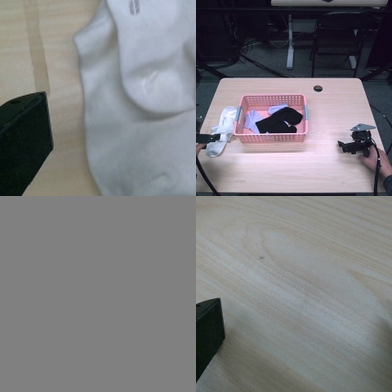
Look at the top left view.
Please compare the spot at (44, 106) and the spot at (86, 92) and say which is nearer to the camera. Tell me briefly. Pretty sure it's the spot at (44, 106).
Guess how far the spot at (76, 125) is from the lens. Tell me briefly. 181 mm from the camera.
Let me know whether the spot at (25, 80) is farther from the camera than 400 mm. No.
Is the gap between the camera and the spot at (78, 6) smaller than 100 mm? No.
